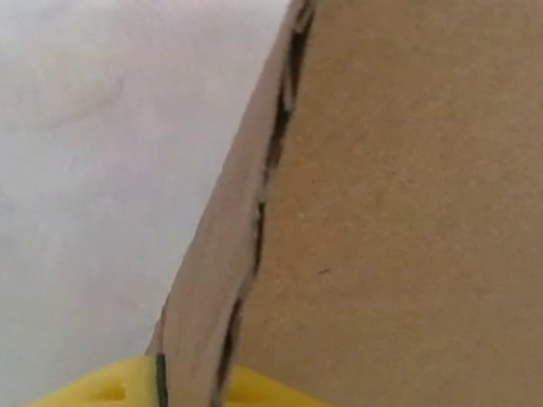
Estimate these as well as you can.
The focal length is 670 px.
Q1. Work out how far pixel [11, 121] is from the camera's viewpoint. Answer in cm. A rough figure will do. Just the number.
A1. 32

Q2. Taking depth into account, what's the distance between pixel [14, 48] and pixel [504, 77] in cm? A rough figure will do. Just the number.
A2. 32

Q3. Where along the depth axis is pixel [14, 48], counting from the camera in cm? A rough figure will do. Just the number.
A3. 35

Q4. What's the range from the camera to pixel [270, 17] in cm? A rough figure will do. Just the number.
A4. 44

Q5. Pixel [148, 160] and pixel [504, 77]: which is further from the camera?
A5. pixel [148, 160]

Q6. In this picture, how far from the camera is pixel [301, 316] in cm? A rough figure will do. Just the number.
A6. 12

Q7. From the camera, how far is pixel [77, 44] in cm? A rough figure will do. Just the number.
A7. 36

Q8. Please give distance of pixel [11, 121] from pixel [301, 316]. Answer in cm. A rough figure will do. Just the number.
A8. 25

